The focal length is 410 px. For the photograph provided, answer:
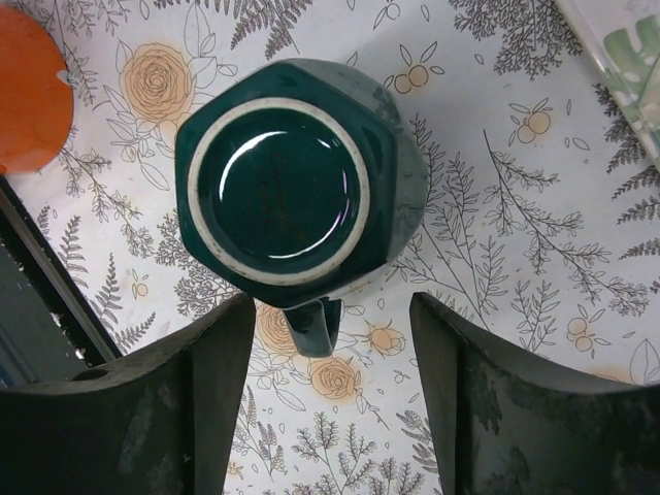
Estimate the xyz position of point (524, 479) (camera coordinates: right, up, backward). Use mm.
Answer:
(31, -37, -65)

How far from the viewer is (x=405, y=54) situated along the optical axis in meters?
0.19

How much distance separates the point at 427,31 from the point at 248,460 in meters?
0.27

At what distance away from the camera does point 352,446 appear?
243mm

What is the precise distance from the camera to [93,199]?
0.23 meters

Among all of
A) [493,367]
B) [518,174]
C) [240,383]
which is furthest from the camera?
[518,174]

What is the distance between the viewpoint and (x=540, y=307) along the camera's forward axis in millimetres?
208

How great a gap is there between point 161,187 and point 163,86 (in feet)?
0.17

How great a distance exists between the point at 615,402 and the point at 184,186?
97 millimetres

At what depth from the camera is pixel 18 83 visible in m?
0.19

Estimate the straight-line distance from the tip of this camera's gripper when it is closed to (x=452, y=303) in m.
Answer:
0.09

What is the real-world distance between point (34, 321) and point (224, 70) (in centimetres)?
19.9

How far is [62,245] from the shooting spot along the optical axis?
241 mm

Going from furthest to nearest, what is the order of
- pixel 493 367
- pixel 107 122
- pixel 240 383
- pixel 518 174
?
pixel 107 122 → pixel 518 174 → pixel 240 383 → pixel 493 367

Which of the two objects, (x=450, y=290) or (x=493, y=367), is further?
(x=450, y=290)

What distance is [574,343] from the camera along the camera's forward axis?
0.688 ft

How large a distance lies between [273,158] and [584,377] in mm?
81

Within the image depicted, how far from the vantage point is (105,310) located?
247mm

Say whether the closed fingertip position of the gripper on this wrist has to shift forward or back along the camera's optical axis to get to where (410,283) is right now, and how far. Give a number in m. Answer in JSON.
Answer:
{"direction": "forward", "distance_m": 0.066}

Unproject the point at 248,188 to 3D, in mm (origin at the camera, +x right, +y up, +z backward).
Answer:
(-22, 16, -103)

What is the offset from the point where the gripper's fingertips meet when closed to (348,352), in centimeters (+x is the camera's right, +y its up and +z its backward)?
(1.0, -3.8, -8.0)

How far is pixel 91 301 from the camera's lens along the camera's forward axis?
24.7 centimetres

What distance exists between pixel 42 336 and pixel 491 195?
0.930 feet

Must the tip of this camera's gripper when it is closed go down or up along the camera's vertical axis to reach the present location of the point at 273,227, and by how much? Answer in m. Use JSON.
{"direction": "up", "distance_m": 0.026}

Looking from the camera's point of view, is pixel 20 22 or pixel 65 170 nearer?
pixel 20 22

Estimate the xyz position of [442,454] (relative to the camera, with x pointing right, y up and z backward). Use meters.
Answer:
(0.029, -0.055, -0.108)

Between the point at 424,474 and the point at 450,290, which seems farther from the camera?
the point at 424,474
